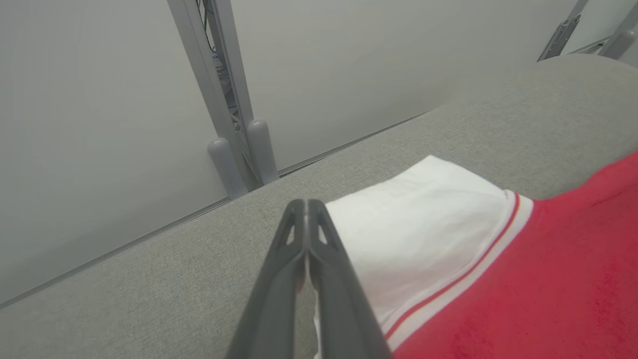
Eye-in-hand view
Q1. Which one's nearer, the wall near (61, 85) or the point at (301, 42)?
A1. The wall near (61, 85).

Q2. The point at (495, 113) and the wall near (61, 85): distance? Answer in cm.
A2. About 50.8 centimetres.

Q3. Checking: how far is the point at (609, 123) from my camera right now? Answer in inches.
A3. About 13.6 inches.

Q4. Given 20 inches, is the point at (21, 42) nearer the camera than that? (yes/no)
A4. Yes.

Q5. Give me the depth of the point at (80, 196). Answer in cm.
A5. About 38.9 centimetres.

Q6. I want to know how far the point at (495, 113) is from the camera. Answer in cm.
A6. About 35.0 centimetres.

